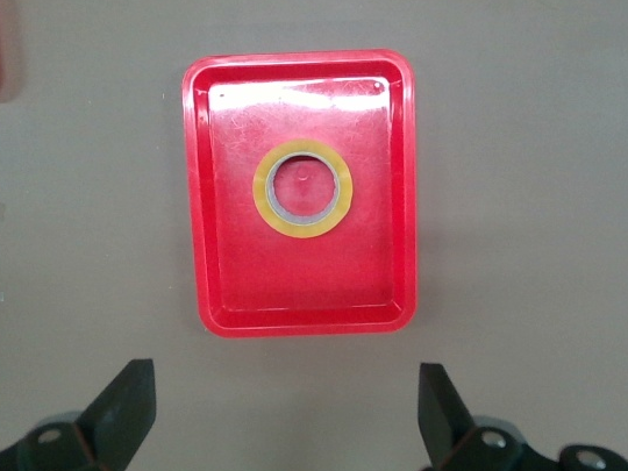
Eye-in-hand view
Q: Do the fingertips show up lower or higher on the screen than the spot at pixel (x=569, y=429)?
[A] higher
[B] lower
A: A
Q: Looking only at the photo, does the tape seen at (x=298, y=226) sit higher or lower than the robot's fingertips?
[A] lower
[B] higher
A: B
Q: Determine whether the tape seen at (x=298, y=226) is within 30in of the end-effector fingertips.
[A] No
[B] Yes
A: B
